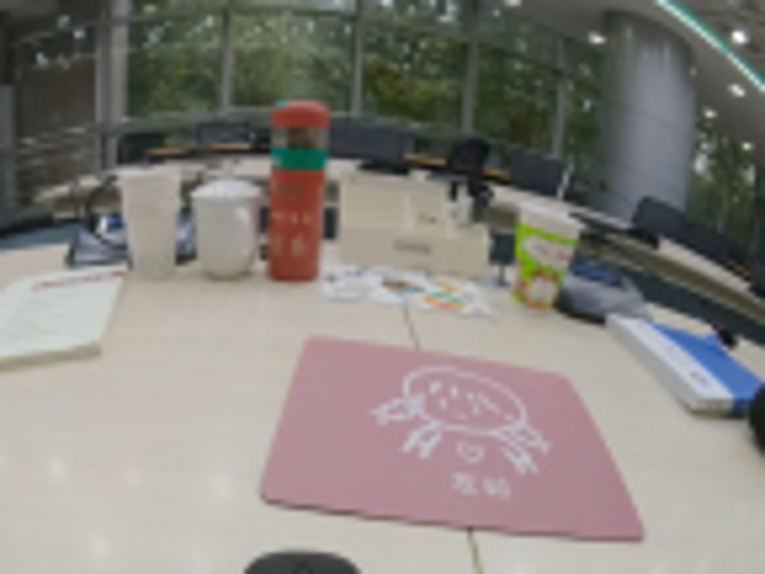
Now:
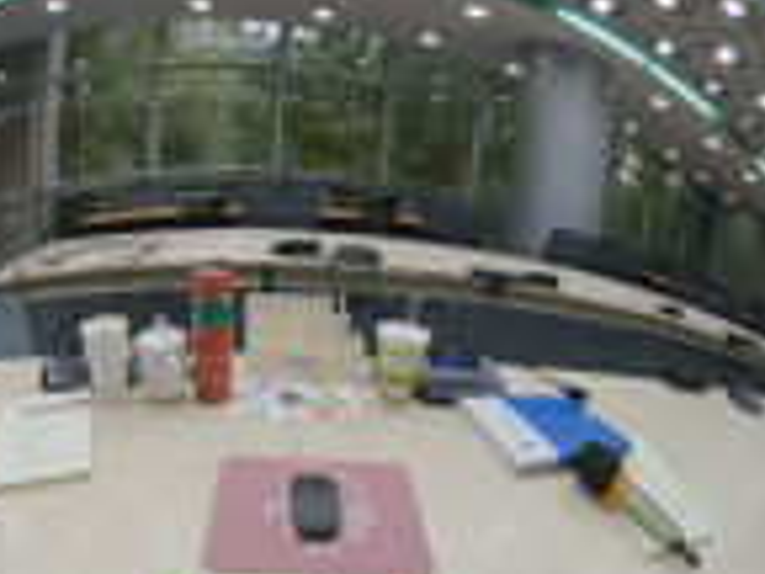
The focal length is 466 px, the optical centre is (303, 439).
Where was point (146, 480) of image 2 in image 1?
[183, 361]
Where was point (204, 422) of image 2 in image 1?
[279, 299]
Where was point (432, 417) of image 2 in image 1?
[581, 332]
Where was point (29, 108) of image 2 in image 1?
[94, 55]
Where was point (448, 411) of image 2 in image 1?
[597, 330]
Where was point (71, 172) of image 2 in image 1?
[139, 113]
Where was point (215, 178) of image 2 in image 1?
hidden
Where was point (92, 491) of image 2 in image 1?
[102, 373]
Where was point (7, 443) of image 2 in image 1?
[2, 318]
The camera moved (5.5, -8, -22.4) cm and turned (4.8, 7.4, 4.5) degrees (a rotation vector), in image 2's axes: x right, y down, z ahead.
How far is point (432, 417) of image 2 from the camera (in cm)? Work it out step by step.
Same point in image 1: (581, 332)
Lens distortion: too large to triangulate
Depth by eye ≈ 78.9 cm
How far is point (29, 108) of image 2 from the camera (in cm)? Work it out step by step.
Same point in image 1: (94, 55)
Lens distortion: too large to triangulate
Depth by eye ≈ 338.4 cm
